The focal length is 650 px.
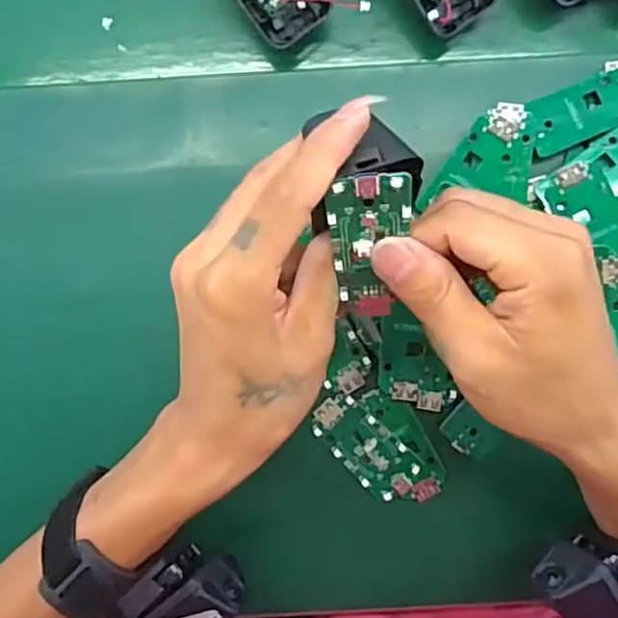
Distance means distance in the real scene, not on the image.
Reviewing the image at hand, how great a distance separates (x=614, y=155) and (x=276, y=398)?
0.22m

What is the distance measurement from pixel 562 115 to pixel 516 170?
3.9 centimetres

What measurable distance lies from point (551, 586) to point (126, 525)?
0.19m

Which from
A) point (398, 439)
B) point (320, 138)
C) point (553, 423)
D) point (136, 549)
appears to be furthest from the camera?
point (398, 439)

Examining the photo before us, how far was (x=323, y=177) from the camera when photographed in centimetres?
23.0

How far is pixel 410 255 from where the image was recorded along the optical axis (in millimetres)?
247

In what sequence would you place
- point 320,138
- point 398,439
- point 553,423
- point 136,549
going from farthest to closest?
point 398,439 → point 136,549 → point 553,423 → point 320,138

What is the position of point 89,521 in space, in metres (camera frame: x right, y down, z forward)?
(-0.096, 0.093, 0.285)

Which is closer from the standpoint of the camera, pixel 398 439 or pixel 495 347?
pixel 495 347

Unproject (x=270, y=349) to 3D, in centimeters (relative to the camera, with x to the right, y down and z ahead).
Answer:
(-1.5, 1.6, 25.0)

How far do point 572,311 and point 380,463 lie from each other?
0.15m

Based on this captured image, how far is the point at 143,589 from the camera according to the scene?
0.30 metres

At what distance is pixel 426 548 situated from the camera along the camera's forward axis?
1.159ft

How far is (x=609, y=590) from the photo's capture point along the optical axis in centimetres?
28.7

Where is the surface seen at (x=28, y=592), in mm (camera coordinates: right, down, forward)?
(-123, 124, 286)

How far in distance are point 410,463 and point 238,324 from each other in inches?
6.17

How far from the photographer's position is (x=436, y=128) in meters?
0.35

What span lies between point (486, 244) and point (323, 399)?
0.480 feet

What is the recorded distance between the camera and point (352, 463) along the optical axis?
0.35 meters

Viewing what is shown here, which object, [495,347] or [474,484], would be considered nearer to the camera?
[495,347]

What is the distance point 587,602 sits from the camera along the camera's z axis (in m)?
0.29

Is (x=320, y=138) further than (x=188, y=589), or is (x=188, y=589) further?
(x=188, y=589)

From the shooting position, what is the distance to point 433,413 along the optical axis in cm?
35.0
